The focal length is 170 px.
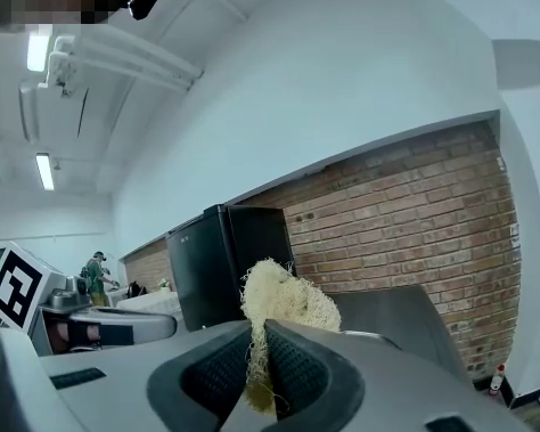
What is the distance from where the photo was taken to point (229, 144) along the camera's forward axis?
3.718 feet

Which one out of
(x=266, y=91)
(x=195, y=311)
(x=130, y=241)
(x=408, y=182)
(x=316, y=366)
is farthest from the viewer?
(x=130, y=241)

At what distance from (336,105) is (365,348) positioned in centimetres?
96.3

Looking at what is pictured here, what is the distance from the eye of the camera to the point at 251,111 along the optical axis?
103.8 centimetres

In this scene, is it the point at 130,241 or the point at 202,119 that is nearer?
the point at 202,119

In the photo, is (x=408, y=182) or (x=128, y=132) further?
(x=128, y=132)

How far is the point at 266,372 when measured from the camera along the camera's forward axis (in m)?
0.089

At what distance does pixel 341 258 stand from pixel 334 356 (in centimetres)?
88.3

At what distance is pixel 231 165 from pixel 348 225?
80.1 centimetres

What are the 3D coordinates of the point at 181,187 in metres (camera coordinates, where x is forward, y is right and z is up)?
(1.453, -0.799, 0.271)

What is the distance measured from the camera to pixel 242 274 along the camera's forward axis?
1.616ft

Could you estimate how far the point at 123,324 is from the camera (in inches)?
4.28

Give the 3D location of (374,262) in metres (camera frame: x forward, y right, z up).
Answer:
(0.762, 0.521, -0.222)

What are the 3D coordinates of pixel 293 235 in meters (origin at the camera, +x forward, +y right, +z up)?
(1.007, 0.139, -0.114)

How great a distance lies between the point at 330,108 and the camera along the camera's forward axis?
0.769 m

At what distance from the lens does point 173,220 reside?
4.984ft

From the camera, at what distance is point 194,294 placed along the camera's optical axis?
570mm

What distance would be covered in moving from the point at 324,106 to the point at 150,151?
2.196 metres

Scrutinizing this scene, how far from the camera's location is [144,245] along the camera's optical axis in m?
2.033

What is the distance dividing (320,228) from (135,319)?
902 mm

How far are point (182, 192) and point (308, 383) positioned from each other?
1626mm

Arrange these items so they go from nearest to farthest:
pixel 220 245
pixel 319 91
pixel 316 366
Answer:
pixel 316 366 → pixel 220 245 → pixel 319 91

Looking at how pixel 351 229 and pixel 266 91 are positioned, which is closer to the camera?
pixel 351 229
